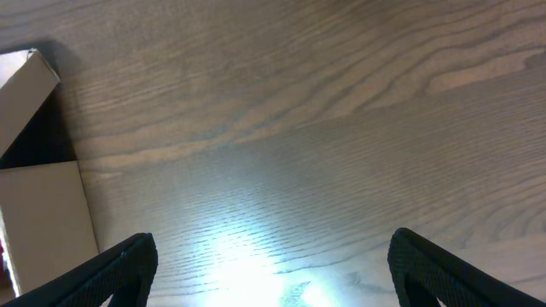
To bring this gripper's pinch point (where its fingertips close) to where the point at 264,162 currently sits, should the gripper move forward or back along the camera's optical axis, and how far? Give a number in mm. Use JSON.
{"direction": "forward", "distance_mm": 223}

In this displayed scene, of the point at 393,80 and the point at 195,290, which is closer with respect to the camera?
the point at 393,80

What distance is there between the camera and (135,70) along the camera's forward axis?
12.52 inches

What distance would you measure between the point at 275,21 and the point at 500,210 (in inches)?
12.76

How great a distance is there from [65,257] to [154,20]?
27.8cm

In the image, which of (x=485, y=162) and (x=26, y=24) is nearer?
(x=485, y=162)

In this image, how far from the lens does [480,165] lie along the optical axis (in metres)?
0.301

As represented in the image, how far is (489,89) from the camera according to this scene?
292 mm

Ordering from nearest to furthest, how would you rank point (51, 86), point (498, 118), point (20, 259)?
point (20, 259)
point (498, 118)
point (51, 86)

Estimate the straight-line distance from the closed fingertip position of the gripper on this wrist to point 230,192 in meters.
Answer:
0.235

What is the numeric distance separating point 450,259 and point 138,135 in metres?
0.329

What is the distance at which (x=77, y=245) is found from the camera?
314 mm

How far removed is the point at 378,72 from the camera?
299 millimetres

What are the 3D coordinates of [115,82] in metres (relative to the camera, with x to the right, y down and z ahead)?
(-0.181, -0.082, 0.321)

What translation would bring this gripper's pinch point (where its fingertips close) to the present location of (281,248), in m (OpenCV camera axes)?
(0.013, 0.079, 0.232)

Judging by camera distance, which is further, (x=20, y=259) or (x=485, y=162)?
(x=485, y=162)

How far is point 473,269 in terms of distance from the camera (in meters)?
0.065

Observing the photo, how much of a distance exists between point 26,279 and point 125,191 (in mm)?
118

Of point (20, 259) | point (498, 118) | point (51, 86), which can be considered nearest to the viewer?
point (20, 259)

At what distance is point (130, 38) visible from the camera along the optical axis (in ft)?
1.032

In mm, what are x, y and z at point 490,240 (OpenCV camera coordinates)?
(247, 100, 309)

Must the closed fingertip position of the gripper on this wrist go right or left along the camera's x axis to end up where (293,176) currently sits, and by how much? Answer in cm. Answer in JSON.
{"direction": "right", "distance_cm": 2.7}

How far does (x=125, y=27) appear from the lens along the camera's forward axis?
314mm

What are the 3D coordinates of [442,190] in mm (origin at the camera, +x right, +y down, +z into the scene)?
(192, 43, 307)

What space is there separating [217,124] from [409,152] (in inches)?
8.55

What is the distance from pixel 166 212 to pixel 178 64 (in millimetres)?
175

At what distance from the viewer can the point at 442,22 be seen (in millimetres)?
289
